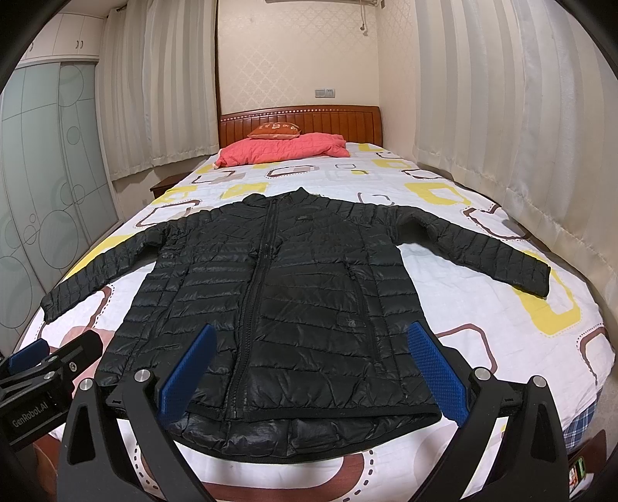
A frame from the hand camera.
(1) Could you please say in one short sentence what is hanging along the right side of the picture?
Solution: It is a long, pale striped curtain.
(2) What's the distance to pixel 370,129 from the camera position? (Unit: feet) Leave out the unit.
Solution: 5.9
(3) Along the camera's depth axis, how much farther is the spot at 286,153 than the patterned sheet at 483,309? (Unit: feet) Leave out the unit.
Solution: 3.5
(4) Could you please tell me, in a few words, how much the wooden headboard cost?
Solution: Sorry, the photo can't tell.
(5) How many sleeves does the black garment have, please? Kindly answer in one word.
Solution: Two
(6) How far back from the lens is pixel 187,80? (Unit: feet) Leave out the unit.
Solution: 4.6
